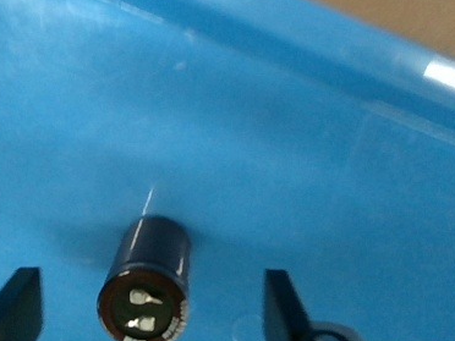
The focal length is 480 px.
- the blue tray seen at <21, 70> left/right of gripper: Left.
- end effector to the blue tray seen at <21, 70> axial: 1.2 inches.
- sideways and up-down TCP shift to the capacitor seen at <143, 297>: 0.1 inches to the left / 0.3 inches up.
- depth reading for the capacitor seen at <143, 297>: 6.0 inches.
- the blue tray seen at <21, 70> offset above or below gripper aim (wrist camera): 3.2 inches up.
